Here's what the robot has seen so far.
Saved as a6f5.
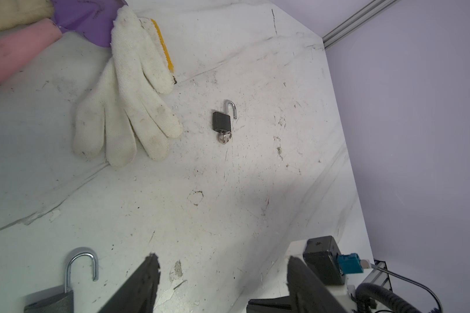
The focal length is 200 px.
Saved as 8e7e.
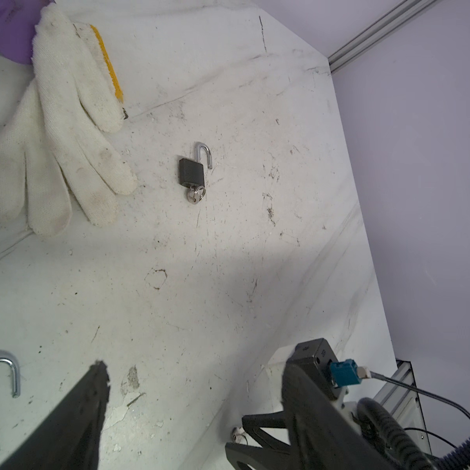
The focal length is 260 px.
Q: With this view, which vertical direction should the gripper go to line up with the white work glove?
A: Up
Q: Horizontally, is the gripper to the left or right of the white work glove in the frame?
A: Right
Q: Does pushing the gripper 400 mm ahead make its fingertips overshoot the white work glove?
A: Yes
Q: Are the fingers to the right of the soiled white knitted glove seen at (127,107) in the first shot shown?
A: Yes
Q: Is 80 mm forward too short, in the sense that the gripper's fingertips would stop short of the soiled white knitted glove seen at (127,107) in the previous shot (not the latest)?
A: Yes
